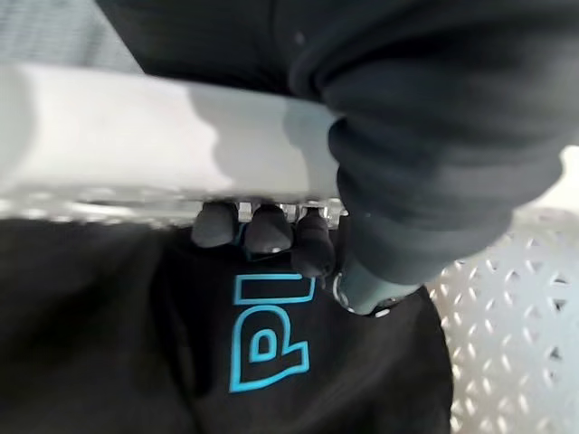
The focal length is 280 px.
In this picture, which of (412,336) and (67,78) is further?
(412,336)

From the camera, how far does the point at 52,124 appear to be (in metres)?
0.057

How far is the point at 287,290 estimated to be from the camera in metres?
0.145

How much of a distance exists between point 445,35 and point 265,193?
0.053 meters

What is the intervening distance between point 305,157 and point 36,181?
0.204ft

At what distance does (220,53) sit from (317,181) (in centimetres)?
3.7

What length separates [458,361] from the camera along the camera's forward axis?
17.7 centimetres

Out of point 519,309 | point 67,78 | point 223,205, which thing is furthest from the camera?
point 519,309

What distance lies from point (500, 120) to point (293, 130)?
43 millimetres

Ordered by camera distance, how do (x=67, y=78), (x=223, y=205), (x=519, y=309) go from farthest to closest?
(x=519, y=309) → (x=223, y=205) → (x=67, y=78)

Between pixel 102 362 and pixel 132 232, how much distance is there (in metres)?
0.059

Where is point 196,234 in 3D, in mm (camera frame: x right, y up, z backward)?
(-38, -1, -110)

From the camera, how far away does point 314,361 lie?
15.0cm

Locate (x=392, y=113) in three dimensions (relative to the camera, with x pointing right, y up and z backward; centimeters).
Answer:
(1.6, 1.9, -4.6)

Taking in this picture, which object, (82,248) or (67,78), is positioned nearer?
(67,78)

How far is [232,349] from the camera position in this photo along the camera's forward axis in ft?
0.439

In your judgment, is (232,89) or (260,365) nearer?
(232,89)

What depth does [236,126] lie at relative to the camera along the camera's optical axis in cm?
6.6

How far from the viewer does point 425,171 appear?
4.7 cm

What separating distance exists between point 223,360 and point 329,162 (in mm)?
105

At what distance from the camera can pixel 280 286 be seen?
0.145 meters

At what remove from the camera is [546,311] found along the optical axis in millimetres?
135

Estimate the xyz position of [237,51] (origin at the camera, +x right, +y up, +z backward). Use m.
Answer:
(-0.012, 0.038, -0.060)
